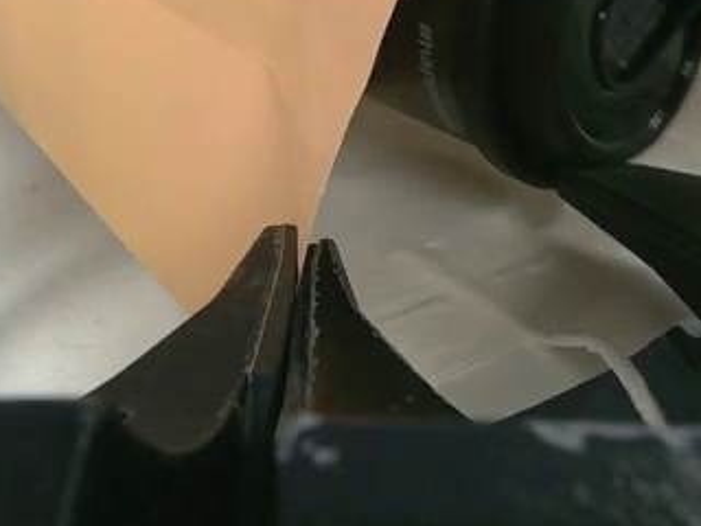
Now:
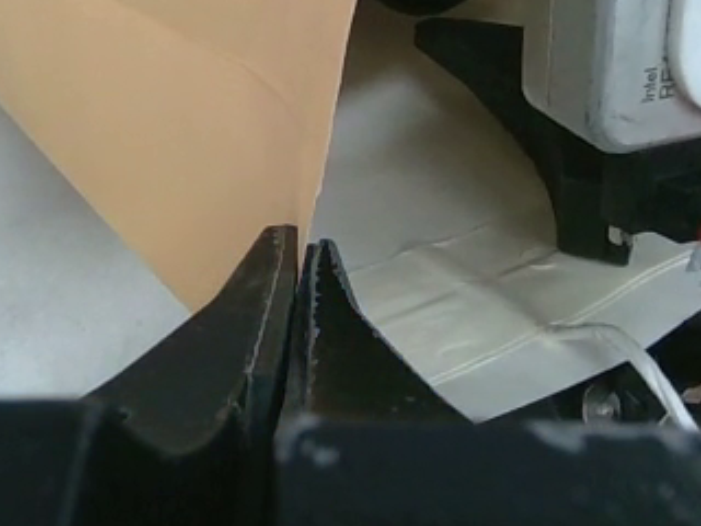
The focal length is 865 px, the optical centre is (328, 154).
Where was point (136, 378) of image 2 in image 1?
on the gripper
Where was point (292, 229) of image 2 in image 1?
on the gripper
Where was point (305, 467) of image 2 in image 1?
on the gripper
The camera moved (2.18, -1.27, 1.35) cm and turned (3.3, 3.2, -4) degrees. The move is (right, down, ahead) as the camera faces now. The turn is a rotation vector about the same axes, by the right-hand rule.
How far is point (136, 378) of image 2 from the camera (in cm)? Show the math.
Same point in image 1: it moves with the camera, so can't triangulate
Depth: about 8.5 cm
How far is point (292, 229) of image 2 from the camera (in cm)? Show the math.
Same point in image 1: it moves with the camera, so can't triangulate
Depth: about 14.2 cm
